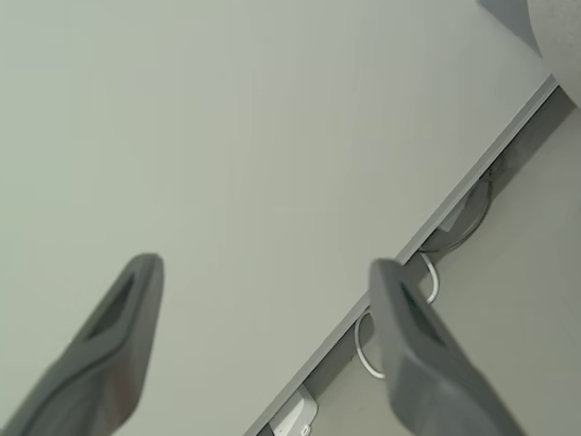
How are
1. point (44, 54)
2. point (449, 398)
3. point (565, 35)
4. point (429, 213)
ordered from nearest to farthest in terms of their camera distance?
point (449, 398) → point (565, 35) → point (44, 54) → point (429, 213)

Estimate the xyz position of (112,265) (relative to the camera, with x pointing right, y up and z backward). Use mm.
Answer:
(-254, -67, -724)

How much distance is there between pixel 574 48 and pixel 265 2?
367 mm

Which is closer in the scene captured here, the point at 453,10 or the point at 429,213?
the point at 453,10

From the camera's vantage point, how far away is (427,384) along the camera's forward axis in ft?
0.252

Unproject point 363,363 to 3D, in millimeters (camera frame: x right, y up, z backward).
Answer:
(122, -245, -869)

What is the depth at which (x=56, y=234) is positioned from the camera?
69.7cm

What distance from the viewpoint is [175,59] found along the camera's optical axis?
2.038 feet

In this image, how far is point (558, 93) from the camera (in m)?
0.791

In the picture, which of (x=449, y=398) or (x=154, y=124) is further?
(x=154, y=124)

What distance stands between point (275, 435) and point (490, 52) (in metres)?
0.761

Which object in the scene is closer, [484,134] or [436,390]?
[436,390]

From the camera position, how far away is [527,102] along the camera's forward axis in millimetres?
714

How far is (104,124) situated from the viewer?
64.3cm

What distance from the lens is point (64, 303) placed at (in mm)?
746

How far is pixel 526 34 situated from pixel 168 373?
71.1 centimetres

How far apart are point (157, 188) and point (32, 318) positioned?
286mm

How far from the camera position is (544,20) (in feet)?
1.229

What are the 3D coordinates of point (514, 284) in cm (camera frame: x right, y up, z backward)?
(29.4, -8.8, -68.7)

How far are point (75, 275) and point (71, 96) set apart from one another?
256 millimetres

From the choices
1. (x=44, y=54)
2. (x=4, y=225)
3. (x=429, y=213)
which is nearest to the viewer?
(x=44, y=54)

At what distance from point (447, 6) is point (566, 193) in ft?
0.933

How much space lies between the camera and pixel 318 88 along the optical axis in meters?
0.663
